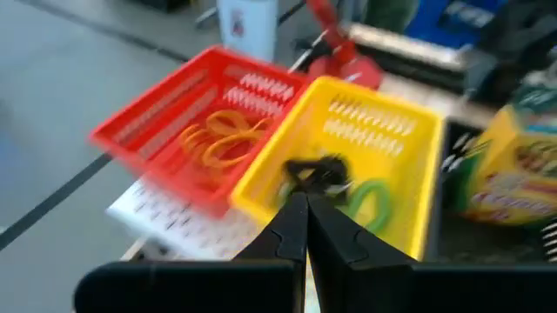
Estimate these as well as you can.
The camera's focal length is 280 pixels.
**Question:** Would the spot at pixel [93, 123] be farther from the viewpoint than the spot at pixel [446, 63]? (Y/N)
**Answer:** Y

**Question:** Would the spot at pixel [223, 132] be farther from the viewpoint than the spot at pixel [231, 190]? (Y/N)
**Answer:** Y

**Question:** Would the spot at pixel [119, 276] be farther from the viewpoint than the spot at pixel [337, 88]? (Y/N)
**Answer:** N

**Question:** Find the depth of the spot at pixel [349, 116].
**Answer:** 27 centimetres, roughly.

